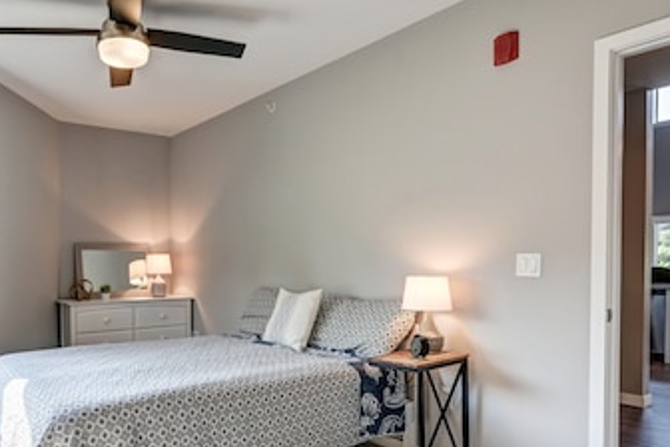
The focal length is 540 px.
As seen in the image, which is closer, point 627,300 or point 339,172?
point 339,172

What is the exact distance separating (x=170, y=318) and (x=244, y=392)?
9.18 ft

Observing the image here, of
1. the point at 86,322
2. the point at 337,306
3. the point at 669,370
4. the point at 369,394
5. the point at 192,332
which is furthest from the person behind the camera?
the point at 669,370

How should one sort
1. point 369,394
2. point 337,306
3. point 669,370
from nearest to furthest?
point 369,394, point 337,306, point 669,370

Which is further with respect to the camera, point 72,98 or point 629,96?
point 629,96

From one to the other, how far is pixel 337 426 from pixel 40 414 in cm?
147

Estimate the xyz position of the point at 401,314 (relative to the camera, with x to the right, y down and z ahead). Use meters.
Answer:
(0.36, 0.54, 3.23)

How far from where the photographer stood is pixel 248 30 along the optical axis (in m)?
3.29

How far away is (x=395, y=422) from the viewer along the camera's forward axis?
304cm

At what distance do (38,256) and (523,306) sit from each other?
3706 millimetres

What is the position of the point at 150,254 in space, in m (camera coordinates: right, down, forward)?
(-1.89, 0.32, 5.22)

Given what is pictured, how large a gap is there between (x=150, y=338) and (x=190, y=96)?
220 centimetres

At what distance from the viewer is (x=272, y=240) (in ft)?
14.3

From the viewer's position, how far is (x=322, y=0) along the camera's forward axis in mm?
3027

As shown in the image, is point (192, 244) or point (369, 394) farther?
point (192, 244)

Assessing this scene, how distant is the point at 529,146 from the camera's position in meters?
2.92

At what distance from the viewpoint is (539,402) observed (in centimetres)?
283

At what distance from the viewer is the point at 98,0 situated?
273 cm

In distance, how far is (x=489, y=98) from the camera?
3074 mm

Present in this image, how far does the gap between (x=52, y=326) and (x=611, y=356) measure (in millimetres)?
4160

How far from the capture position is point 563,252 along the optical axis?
9.13 feet

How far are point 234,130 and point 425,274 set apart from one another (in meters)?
2.28

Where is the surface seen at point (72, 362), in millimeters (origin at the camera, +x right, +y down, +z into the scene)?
(-1405, 744, 2625)
